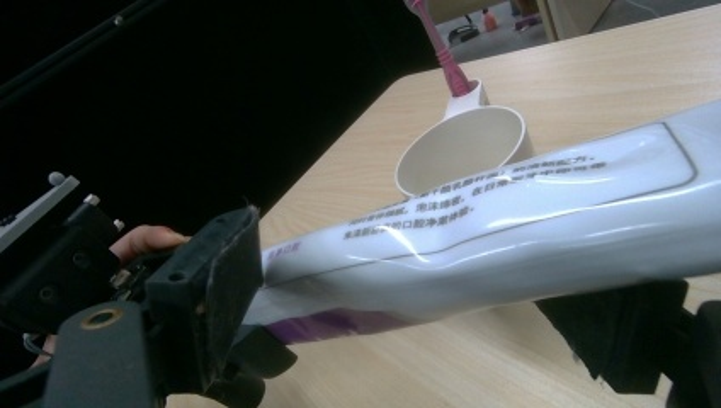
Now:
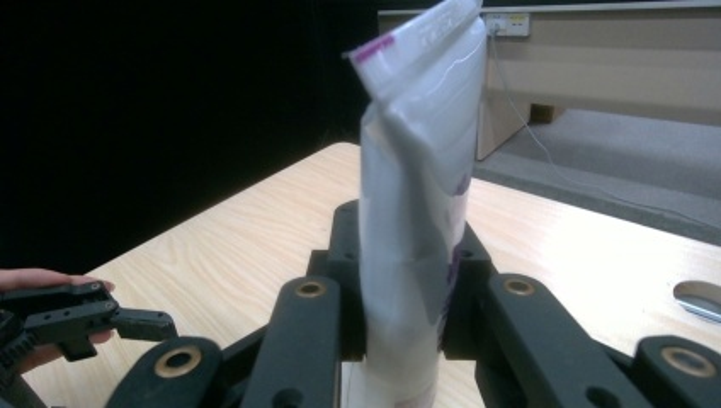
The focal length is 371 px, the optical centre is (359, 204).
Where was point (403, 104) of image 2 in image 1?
moved
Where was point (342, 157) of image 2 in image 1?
[406, 89]
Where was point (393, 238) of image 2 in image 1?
moved
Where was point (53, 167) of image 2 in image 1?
[176, 205]
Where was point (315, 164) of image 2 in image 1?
[381, 106]
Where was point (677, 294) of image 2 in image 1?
out of view
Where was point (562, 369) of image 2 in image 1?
on the gripper
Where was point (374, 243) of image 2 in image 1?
moved
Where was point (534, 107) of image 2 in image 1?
out of view
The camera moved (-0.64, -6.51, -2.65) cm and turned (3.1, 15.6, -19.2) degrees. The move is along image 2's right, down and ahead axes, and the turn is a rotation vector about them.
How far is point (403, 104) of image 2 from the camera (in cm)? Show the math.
Match in image 1: it moved, so can't triangulate
Depth: about 5.5 cm
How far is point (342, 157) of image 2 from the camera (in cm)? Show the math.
Match in image 1: (406, 89)
Lens distortion: small
With the camera's turn undone = (406, 89) rotated by (-3.1, -15.6, 19.2) degrees = (338, 116)
Disparity in y = 116 - 157 = -41 px
Pixels from centre = 116 - 204 = -88 px
Depth = (focal length * move down - pixels from centre * move ahead) / disparity = (371 * (-6.51) - (-88) * (-2.65)) / (-41) = (-2415.21 - 233.2) / (-41) = -2648.41 / (-41) = 64.6 cm
